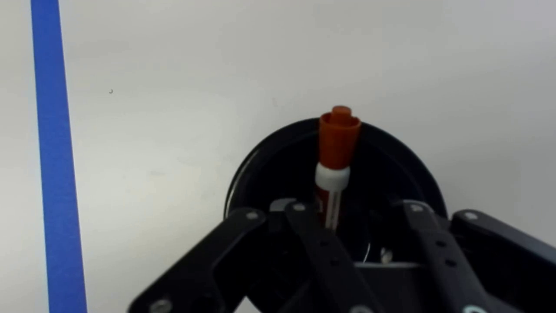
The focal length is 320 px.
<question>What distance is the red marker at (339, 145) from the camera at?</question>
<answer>approximately 14.3 cm</answer>
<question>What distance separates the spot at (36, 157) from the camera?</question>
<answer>approximately 24.3 cm</answer>
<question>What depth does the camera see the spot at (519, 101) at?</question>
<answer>approximately 27.1 cm</answer>
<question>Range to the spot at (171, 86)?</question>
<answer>approximately 26.5 cm</answer>
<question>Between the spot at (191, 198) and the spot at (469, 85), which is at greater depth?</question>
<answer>the spot at (469, 85)</answer>
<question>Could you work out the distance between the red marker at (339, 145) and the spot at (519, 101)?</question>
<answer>approximately 22.3 cm</answer>
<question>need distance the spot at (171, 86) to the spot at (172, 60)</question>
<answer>approximately 2.5 cm</answer>
